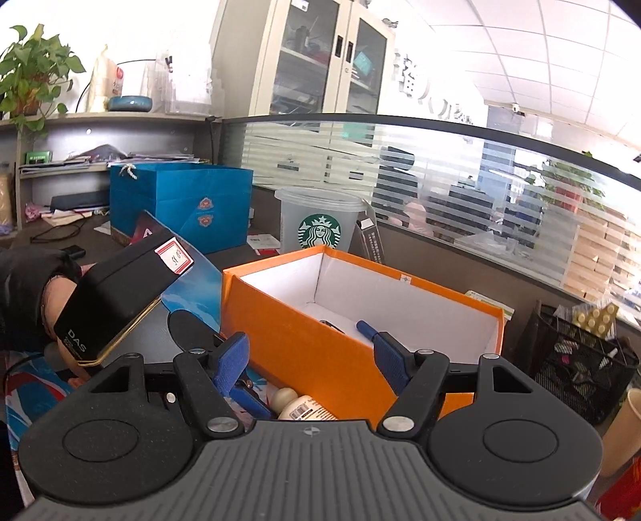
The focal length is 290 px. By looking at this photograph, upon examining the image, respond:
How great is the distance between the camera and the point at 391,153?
0.54 metres

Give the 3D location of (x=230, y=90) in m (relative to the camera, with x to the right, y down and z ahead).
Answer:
(-0.291, -0.661, 0.944)

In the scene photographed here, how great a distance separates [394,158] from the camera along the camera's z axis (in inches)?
21.34

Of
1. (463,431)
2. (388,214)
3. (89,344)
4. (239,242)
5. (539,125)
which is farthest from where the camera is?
(539,125)

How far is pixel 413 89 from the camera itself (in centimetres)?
209.9

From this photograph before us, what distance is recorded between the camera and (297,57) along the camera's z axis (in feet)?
3.14

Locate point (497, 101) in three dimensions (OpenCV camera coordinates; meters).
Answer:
(2.671, -2.361, 3.130)

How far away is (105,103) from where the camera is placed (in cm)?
71.5

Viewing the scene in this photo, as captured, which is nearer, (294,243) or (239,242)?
(294,243)

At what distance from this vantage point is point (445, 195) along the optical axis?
1.580ft

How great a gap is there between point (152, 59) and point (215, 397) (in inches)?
51.00

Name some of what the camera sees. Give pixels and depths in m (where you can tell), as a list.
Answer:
- blue gift bag (180, 204): 0.548 m
- black mesh basket (581, 361)
- blue pen (367, 327): 0.416 m

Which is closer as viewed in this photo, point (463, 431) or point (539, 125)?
point (463, 431)

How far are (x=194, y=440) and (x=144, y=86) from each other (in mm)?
1322

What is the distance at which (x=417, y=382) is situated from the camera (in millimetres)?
72

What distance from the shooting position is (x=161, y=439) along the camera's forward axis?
48mm

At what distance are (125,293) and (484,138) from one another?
1.725 feet

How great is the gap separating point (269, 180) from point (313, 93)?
0.53m
